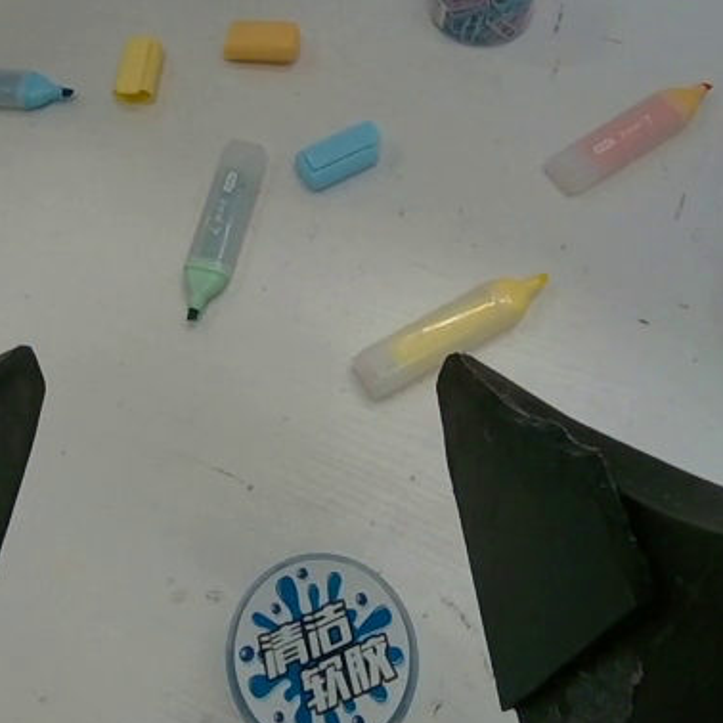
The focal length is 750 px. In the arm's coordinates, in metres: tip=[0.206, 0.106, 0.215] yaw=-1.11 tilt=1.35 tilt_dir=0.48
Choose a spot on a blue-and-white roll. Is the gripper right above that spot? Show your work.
Blue-and-white roll: pixel (322, 653)
Going straight down, the gripper lands at: (301, 526)
Error right in the picture ≈ 0.010 m
Error up in the picture ≈ -0.051 m
Picture right, in the arm's axes = (cos(yaw), sin(yaw)) = (cos(-1.11), sin(-1.11)) = (0.445, -0.896)
Picture up, in the arm's axes = (-sin(yaw), cos(yaw)) = (0.896, 0.445)
Move = error right · picture right + error up · picture up = 0.010 · (0.445, -0.896) + (-0.051) · (0.896, 0.445) = (-0.041, -0.032) m
New position = tip + move = (0.206, 0.106) + (-0.041, -0.032) = (0.165, 0.074) m
Length of the move = √((-0.041)² + (-0.032)²) = 0.052 m
Lined up (within 0.02 m)? 0.052 ≥ 0.02, so no
